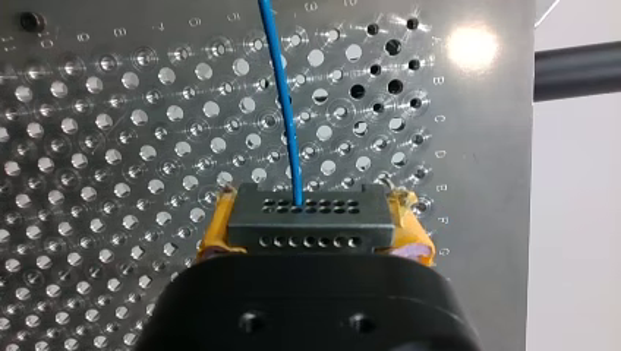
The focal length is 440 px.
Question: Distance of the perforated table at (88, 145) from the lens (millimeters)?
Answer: 252 mm

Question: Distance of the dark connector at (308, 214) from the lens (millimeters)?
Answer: 115 mm

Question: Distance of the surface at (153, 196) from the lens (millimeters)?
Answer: 261 mm

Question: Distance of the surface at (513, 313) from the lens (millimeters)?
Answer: 297 mm

